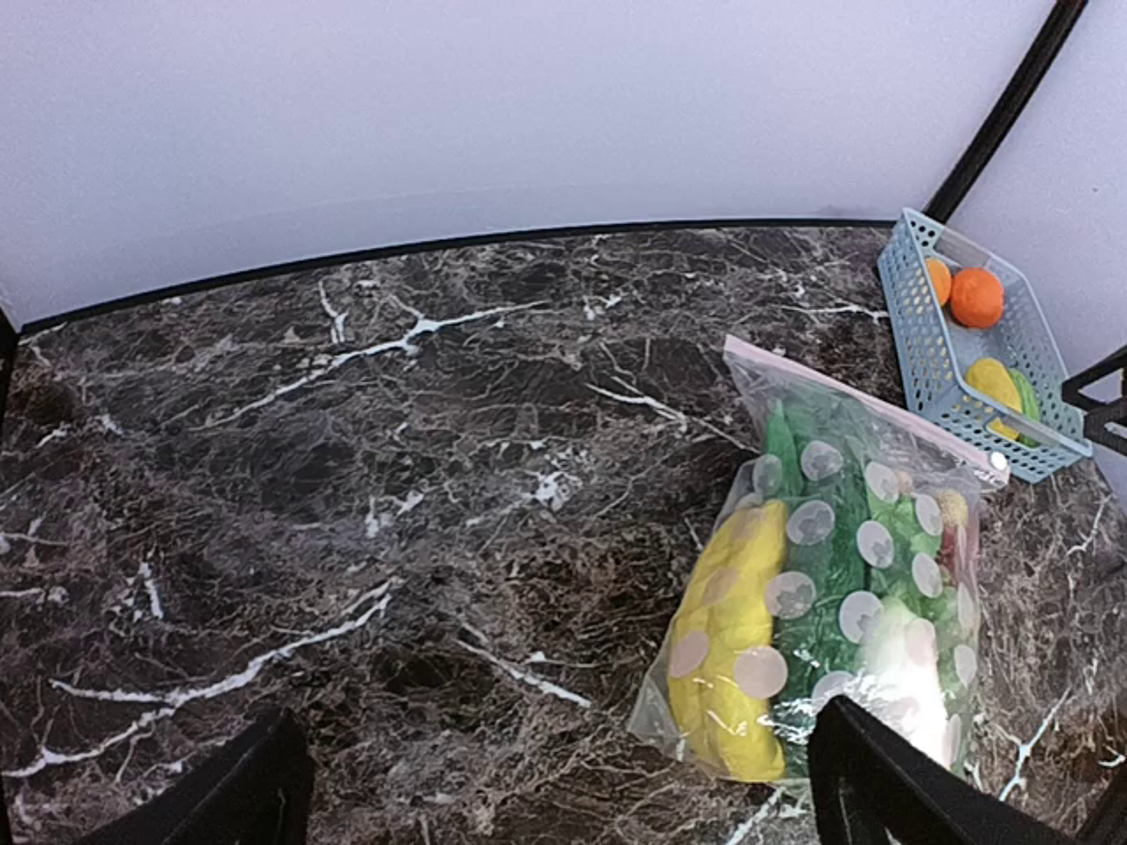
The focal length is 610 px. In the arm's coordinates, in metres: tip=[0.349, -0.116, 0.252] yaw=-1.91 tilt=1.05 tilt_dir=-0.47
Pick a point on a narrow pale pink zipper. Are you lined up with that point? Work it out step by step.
Narrow pale pink zipper: pixel (925, 426)
Where the gripper would land if it went straight down: (468, 781)
Gap right in the image ≈ 0.328 m
Gap up in the image ≈ 0.223 m
Image right, in the arm's axes = (cos(yaw), sin(yaw)) = (cos(-1.91), sin(-1.91)) = (-0.333, -0.943)
Image up, in the arm's axes = (-sin(yaw), cos(yaw)) = (0.943, -0.333)
Move = gap right * image right + gap up * image up = 0.328 * (-0.333, -0.943) + 0.223 * (0.943, -0.333) = (0.101, -0.384) m
Goal = tip + move = (0.349, -0.116) + (0.101, -0.384) = (0.450, -0.500) m
Distance to move = sqrt(0.101^2 + (-0.384)^2) = 0.397 m
Lined up (within 0.02 m)? 0.397 >= 0.02, so no
